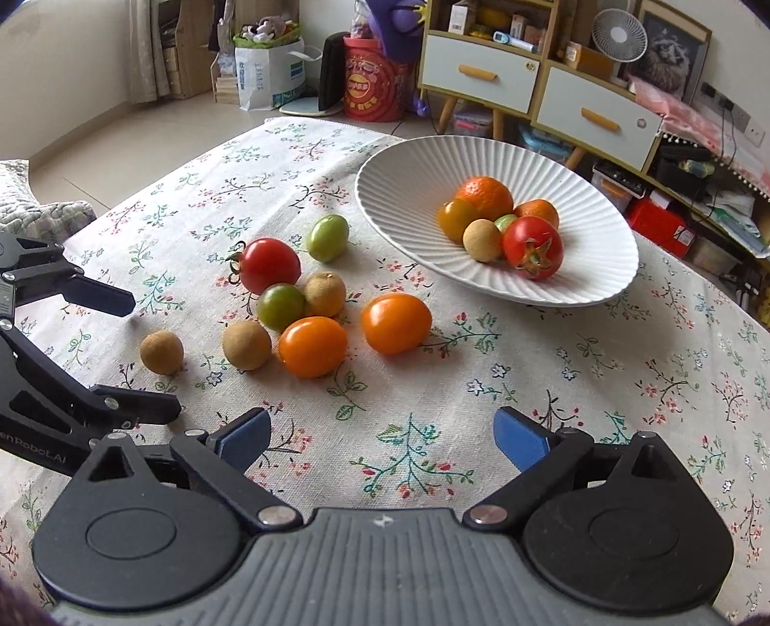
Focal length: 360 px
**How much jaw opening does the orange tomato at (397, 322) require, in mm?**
The orange tomato at (397, 322): about 36 millimeters.

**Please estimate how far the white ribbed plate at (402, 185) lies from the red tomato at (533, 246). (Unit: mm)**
Looks like 117 millimeters.

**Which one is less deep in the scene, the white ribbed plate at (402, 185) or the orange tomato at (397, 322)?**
The orange tomato, it seems.

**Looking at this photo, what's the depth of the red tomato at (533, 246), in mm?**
The depth is 182 millimeters.

